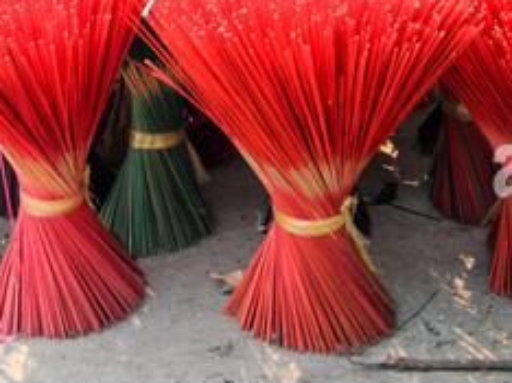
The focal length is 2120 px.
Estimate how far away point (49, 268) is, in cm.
200.6
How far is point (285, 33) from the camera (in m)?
1.882
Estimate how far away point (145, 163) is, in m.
2.164
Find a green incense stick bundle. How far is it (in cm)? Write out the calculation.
Location: (156, 176)
Endpoints: (145, 68), (160, 252)
Size in pixels = √((160 - 145)² + (252 - 68)²) = 185 px
True size ≈ 18.9 cm
Depth = focal length · true size / size in pixels = 2120 · 18.9 / 185 = 216.6 cm
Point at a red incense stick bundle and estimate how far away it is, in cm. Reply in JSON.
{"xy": [309, 95], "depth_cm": 189.1}
